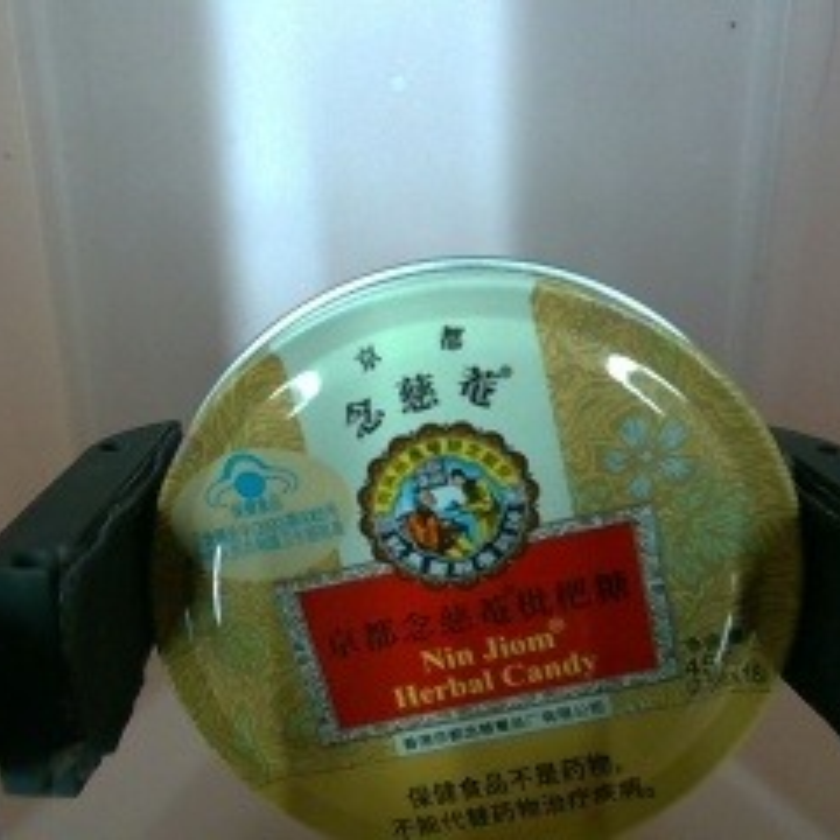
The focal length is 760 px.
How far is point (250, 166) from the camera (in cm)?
14.9
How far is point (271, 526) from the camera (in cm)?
6.9
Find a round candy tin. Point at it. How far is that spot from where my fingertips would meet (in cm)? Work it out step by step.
Where the fingertips would meet: pixel (447, 463), depth ≈ 11.2 cm
Round candy tin: pixel (477, 554), depth ≈ 6.9 cm
Ahead = object depth − fingertip depth = 6.9 − 11.2 = -4.3 cm
Right of the fingertips ≈ -0.1 cm
Down from the fingertips ≈ 0.6 cm
Straight-line distance = √(ahead² + right² + down²) = √((-4.3)² + (-0.1)² + 0.6²) = 4.3 cm
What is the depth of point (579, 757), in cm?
7.5
